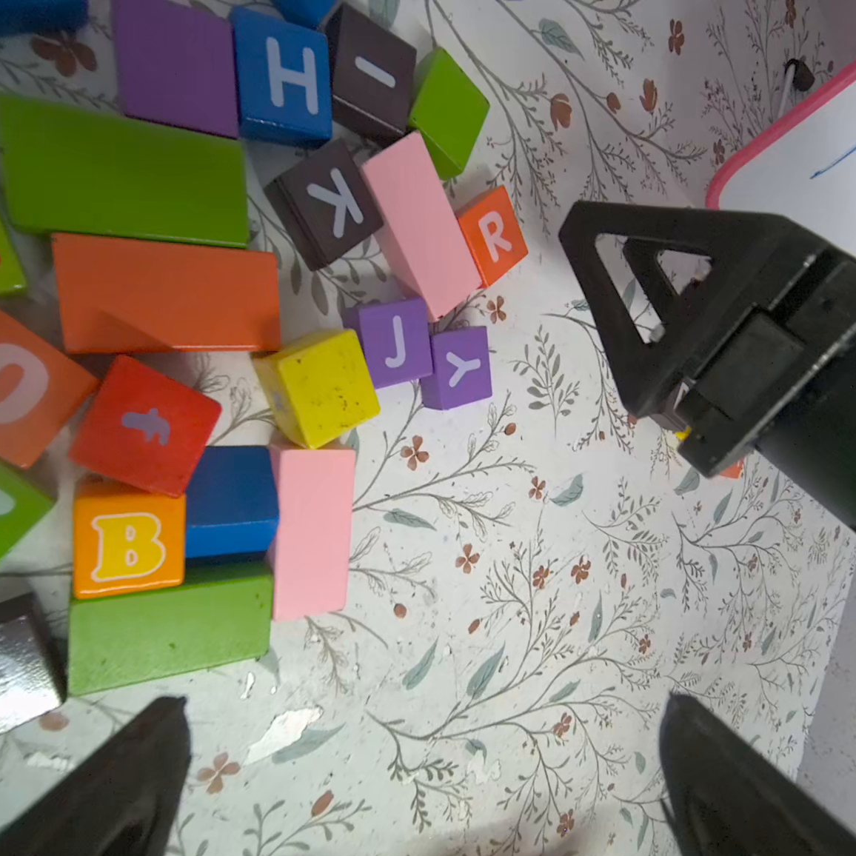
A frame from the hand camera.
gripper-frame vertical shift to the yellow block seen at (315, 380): Up by 3.1 centimetres
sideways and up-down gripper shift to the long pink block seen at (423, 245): Left by 0.5 centimetres / up by 6.4 centimetres
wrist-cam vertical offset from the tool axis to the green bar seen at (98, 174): Up by 8.8 centimetres
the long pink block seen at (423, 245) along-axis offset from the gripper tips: 14.1 centimetres
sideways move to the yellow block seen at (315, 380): Left by 3.9 centimetres
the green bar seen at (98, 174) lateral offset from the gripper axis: Left by 9.0 centimetres
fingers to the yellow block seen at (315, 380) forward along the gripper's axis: 9.0 centimetres
